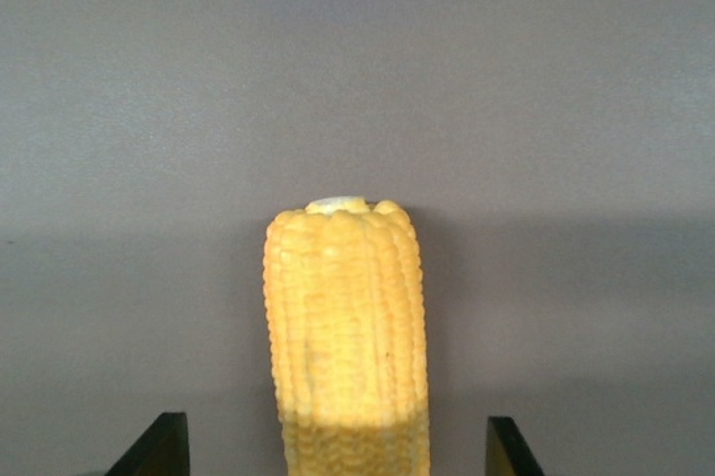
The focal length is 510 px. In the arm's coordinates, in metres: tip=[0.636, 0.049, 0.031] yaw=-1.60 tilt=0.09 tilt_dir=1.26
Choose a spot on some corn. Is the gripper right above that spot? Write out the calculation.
Corn: pixel (347, 374)
Spot straight below the gripper: (341, 427)
Gap right in the picture ≈ 0.004 m
Gap up in the picture ≈ 0.021 m
Picture right, in the arm's axes = (cos(yaw), sin(yaw)) = (cos(-1.60), sin(-1.60)) = (-0.029, -1.000)
Picture up, in the arm's axes = (-sin(yaw), cos(yaw)) = (1.000, -0.029)
Move = gap right * picture right + gap up * picture up = 0.004 * (-0.029, -1.000) + 0.021 * (1.000, -0.029) = (0.021, -0.005) m
Goal = tip + move = (0.636, 0.049) + (0.021, -0.005) = (0.657, 0.044) m
Length of the move = sqrt(0.021^2 + (-0.005)^2) = 0.022 m
Lined up (within 0.02 m)? 0.022 >= 0.02, so no
